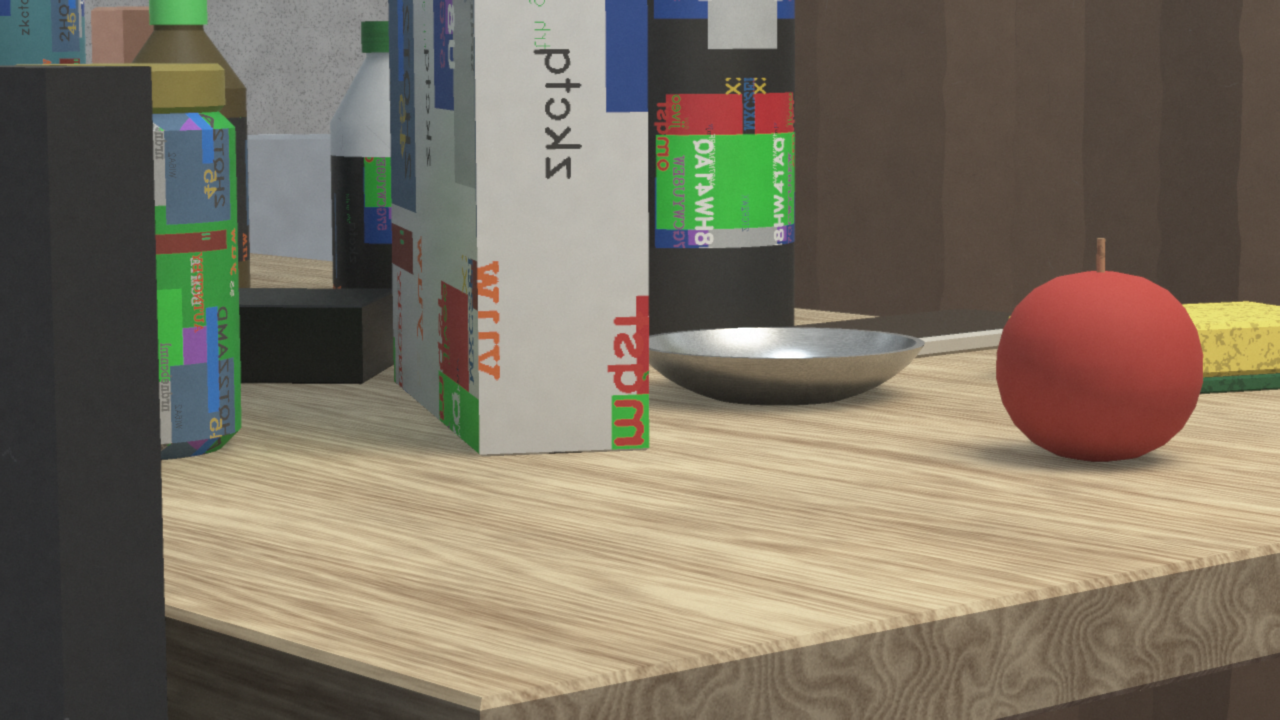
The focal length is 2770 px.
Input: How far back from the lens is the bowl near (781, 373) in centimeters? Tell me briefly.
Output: 95.2 cm or so.
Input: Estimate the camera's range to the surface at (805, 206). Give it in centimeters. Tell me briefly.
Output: Close to 293.5 cm.
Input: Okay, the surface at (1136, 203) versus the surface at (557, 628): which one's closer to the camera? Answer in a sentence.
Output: I'd say the surface at (557, 628).
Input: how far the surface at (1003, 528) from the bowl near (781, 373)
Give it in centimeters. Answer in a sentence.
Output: That's roughly 23.1 cm.
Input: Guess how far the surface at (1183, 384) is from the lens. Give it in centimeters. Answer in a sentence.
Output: The camera is 82.1 cm from the surface at (1183, 384).
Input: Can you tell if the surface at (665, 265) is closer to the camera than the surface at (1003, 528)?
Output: Nope.
